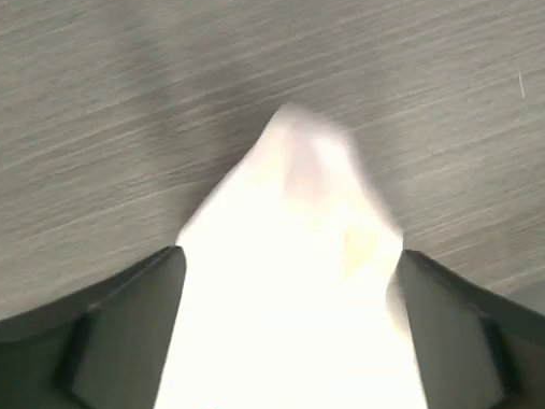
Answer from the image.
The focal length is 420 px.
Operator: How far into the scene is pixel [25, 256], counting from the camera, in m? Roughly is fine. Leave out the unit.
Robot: 0.26
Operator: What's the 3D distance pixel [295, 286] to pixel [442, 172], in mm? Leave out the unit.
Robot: 117
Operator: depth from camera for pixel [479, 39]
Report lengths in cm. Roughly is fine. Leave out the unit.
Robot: 24
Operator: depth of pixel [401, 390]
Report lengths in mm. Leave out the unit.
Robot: 286
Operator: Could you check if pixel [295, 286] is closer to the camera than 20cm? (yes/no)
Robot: No
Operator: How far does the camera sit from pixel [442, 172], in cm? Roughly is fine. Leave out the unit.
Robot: 26
